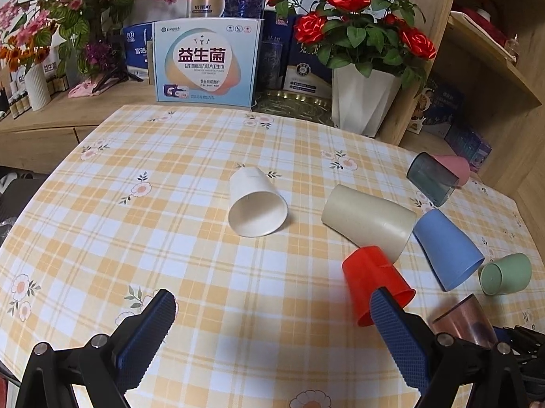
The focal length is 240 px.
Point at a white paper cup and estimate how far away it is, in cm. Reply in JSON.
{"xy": [258, 209], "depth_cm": 27.8}
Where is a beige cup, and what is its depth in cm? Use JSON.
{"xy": [370, 220], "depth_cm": 25.6}
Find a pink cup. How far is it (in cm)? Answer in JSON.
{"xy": [458, 165], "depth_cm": 40.6}
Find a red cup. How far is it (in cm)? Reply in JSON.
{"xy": [368, 270], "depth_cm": 21.8}
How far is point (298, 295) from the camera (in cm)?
24.5
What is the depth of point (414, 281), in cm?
27.3
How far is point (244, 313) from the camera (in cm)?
22.4
